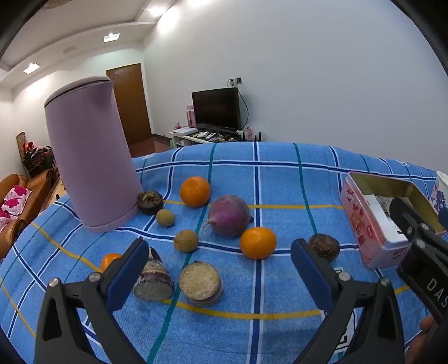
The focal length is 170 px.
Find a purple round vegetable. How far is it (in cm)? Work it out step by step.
Pixel: (229, 215)
Edge pixels: (216, 232), (242, 199)
Size in pixels = sqrt((242 - 216)^2 + (232 - 199)^2) = 42 px
Physical size: about 4.9 cm
Depth = focal length * physical size / size in pixels = 170 * 4.9 / 42 = 19.8 cm
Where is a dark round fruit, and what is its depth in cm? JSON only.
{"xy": [150, 200], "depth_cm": 25.2}
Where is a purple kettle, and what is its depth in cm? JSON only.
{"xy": [98, 175], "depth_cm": 19.8}
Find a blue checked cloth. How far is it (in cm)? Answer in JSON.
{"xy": [265, 319], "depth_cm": 11.5}
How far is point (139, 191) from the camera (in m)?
0.277
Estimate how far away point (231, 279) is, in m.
0.156
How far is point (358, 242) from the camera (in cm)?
16.3
